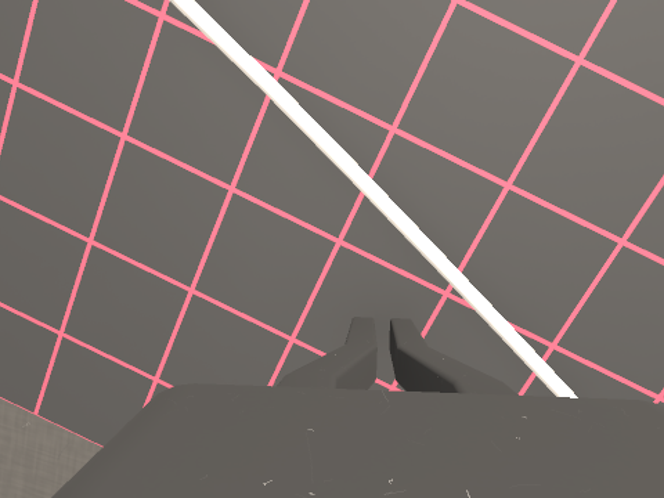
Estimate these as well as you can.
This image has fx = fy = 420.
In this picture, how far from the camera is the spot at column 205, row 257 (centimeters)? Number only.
16.3
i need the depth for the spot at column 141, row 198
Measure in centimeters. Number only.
16.1
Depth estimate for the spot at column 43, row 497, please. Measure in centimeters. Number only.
20.2
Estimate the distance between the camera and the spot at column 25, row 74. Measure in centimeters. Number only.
15.7
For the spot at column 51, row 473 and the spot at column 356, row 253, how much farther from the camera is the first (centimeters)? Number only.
4.4
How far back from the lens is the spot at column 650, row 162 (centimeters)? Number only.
13.3
